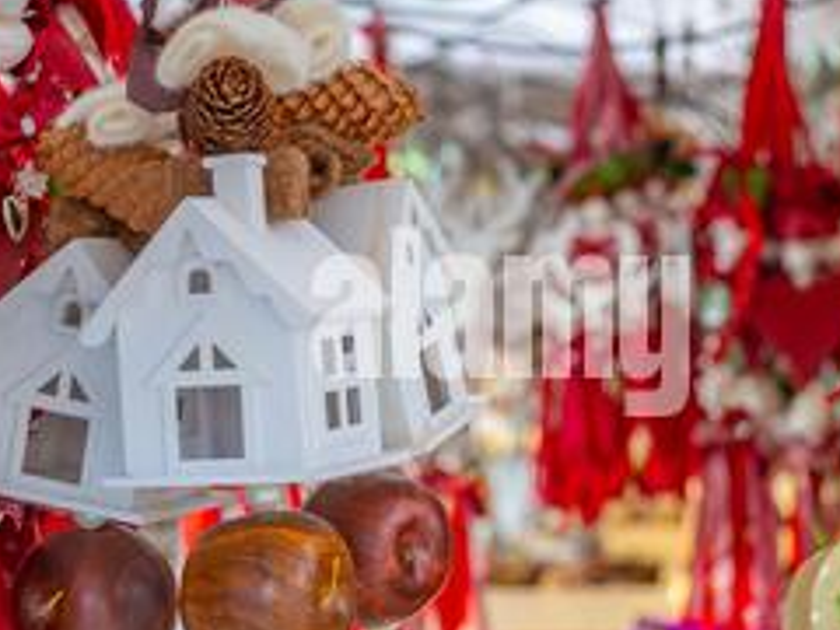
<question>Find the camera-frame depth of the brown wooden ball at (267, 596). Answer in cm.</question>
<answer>About 84.1 centimetres</answer>
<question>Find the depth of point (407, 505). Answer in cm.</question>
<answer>About 90.1 centimetres</answer>
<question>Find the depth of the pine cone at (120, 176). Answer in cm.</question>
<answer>About 87.0 centimetres</answer>
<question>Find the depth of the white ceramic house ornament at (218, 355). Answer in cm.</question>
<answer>About 86.3 centimetres</answer>
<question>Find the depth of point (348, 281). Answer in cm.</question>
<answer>About 87.8 centimetres</answer>
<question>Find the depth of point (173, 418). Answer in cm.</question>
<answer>About 85.7 centimetres</answer>
